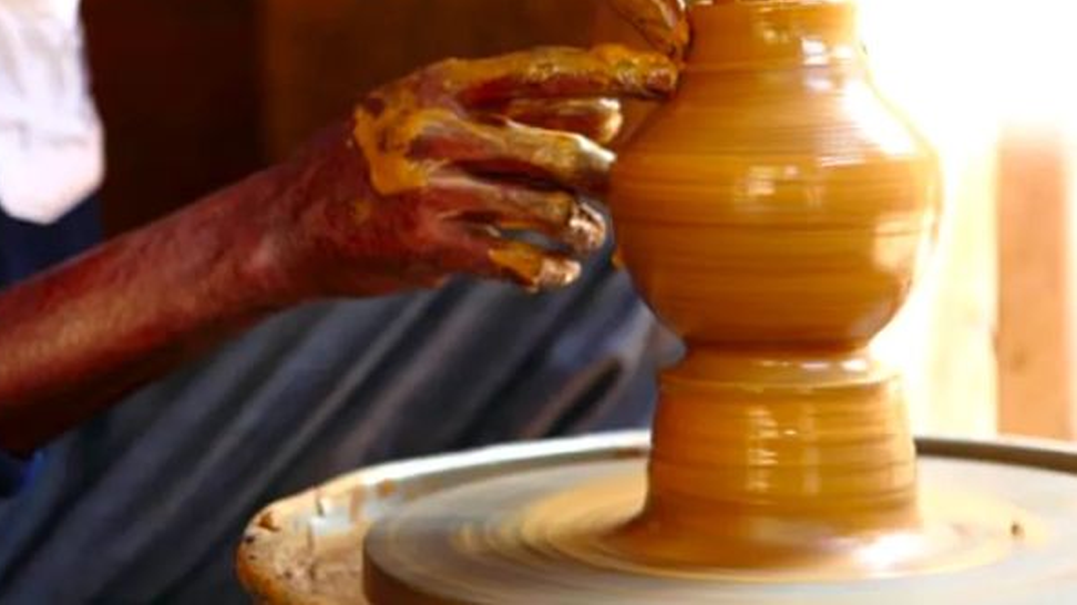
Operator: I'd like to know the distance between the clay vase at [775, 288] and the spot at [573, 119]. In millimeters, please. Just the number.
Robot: 289
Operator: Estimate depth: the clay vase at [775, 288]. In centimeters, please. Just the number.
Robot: 219.5
